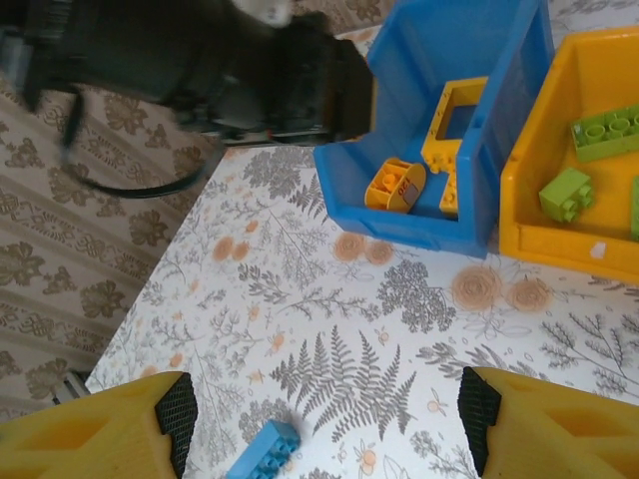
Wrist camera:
What is the lateral distance, with direction, from the gripper tips to the yellow bin at (591, 80), in centimeters?
=> right by 22.6 centimeters
I need the offset from my fingertips to the blue brick along my own left/right, up/down and forward/back axes. In centimeters, please.
=> left by 4.2 centimeters / down by 22.9 centimeters / forward by 15.8 centimeters
Up-down offset from the TCP line to the yellow bin at (591, 80), per the wrist camera, in centimeters?
=> up by 5.6 centimeters
From where the fingers are now, what move reaches the blue bin at (433, 42)? Give all three directions. In centimeters, please.
=> right by 12.1 centimeters / up by 8.8 centimeters / forward by 39.4 centimeters
Estimate how much forward motion is left before the fingertips draw even with the yellow bin at (591, 80). In centimeters, please.
=> 27.6 centimeters
How far are you from the green lego at (569, 194)? Measure from the fingertips. In centimeters, please.
=> 28.1 centimeters
